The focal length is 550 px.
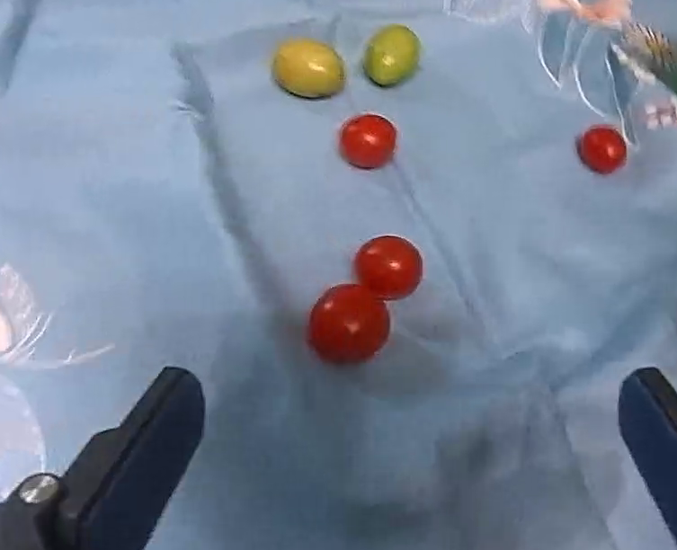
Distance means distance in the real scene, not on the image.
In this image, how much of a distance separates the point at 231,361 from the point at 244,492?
52 mm

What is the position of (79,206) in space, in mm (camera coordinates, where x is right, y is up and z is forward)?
(-134, 32, 261)

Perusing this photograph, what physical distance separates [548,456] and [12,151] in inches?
12.22

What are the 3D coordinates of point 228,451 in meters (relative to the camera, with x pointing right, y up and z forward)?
(-0.042, -0.065, 0.195)

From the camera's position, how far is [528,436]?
0.554 feet

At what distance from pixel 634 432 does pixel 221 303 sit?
16.3cm

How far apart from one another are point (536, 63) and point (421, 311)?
8.76 inches

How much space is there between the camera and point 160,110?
26.7 centimetres

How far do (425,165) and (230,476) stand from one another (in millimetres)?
189

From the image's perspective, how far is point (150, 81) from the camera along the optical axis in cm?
28.3

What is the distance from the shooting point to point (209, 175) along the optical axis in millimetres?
242

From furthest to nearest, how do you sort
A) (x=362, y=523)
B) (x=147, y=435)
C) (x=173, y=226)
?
1. (x=173, y=226)
2. (x=362, y=523)
3. (x=147, y=435)

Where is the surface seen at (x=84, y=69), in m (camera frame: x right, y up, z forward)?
(-0.164, 0.122, 0.303)

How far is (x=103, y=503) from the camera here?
75 mm

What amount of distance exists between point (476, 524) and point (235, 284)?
12.5 centimetres

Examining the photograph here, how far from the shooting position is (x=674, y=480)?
7.9 cm

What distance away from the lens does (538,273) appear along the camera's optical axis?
9.74 inches

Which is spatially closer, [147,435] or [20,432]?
[147,435]

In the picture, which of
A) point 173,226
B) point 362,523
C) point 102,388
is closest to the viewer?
point 362,523

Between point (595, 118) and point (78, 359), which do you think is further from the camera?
point (595, 118)

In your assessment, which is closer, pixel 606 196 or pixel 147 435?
pixel 147 435

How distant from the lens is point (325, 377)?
21.1 cm

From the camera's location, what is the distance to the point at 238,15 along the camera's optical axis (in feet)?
1.08
